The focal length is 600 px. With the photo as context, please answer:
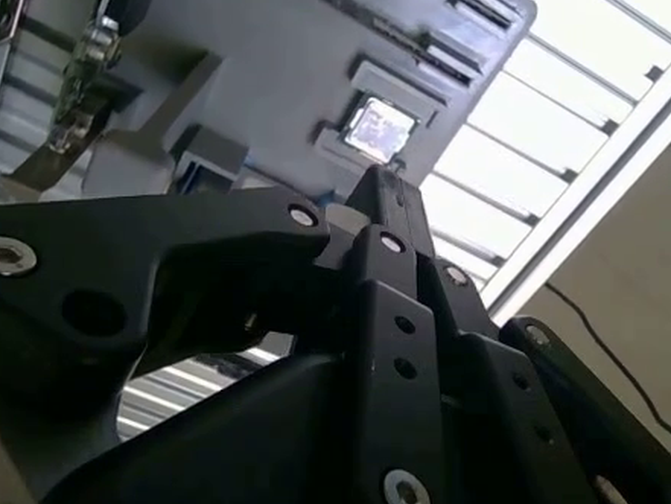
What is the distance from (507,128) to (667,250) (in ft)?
3.919

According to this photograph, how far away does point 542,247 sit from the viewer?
421 millimetres

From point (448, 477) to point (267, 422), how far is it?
0.022 metres

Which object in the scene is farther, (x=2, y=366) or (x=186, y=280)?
(x=186, y=280)

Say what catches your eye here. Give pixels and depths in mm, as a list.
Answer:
- slatted table [609, 6]: 323 mm

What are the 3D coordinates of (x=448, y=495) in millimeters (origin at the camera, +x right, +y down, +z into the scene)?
(12, 26, 66)

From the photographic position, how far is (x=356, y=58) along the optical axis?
339 mm

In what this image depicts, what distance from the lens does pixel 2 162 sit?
1.312ft

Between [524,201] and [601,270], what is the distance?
44.22 inches

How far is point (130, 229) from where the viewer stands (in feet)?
0.284

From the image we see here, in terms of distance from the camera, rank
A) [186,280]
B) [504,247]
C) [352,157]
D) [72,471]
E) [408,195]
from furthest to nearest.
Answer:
1. [504,247]
2. [352,157]
3. [408,195]
4. [186,280]
5. [72,471]

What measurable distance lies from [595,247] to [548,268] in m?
1.041

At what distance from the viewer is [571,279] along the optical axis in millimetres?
1415

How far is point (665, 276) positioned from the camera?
1.400 m

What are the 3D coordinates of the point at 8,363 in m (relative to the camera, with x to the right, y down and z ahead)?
(-0.036, 0.012, 0.068)

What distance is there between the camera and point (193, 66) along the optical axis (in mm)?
349

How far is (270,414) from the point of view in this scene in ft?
0.248

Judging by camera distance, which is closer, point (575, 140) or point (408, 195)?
point (408, 195)
